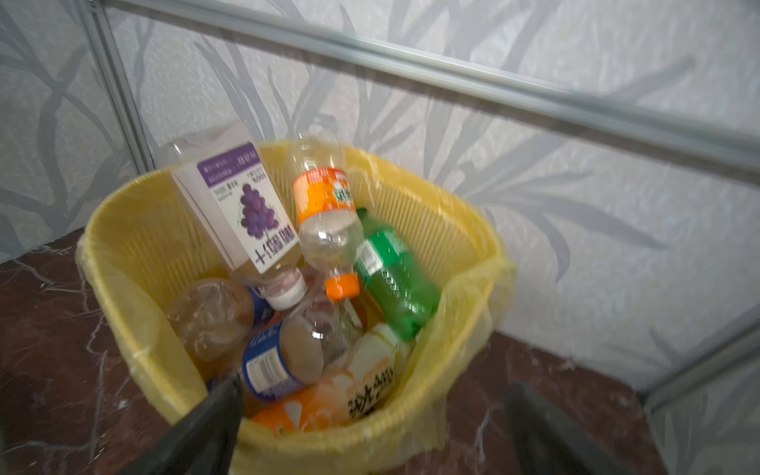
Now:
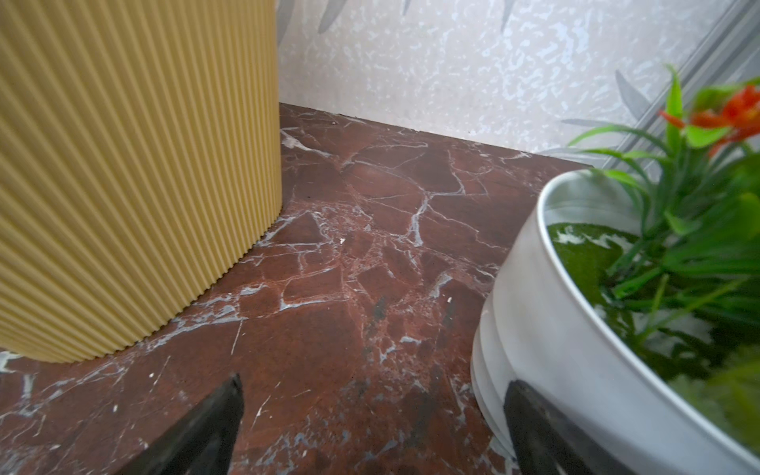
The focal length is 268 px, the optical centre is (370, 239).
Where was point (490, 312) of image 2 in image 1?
out of view
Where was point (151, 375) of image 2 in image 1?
out of view
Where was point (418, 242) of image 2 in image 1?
[481, 458]
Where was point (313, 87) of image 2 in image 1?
hidden
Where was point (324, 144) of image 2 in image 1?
hidden
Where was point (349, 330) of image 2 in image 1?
out of view
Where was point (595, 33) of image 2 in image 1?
[630, 303]
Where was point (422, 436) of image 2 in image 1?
out of view
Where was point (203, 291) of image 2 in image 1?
out of view
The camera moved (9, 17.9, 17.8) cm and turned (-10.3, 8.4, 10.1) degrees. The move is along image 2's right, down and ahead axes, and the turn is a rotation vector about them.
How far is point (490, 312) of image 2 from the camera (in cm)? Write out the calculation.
In image 1: out of view, so can't triangulate
Estimated depth: about 13.8 cm
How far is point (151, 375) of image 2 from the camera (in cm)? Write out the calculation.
In image 1: out of view, so can't triangulate
Estimated depth: about 15.3 cm
